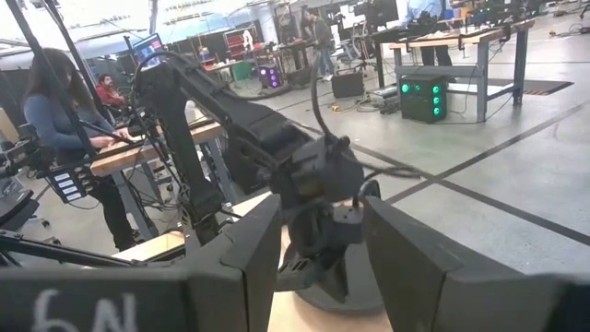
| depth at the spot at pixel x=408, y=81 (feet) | 11.1 |
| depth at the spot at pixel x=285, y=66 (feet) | 18.1 |
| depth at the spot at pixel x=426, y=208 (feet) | 6.7 |
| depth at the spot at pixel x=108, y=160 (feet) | 5.6 |
